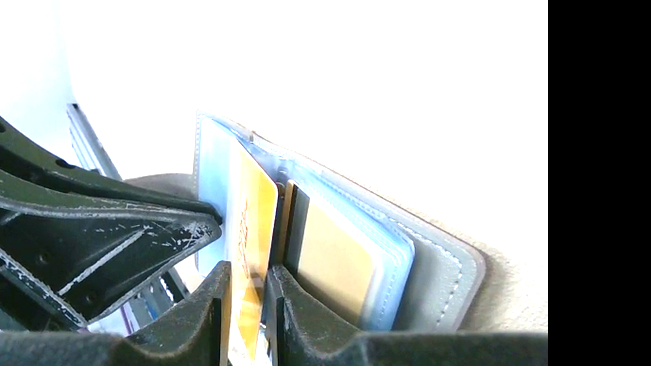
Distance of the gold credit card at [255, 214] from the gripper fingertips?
22mm.
